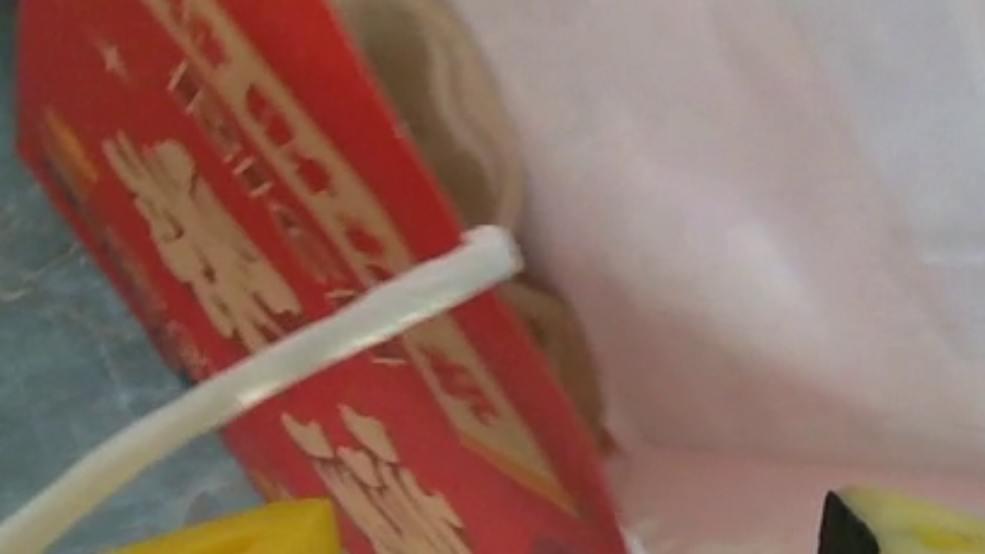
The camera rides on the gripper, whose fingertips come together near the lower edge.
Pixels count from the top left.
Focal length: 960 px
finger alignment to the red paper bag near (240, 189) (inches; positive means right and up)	[-2.3, +0.1]
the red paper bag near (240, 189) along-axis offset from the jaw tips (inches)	3.0
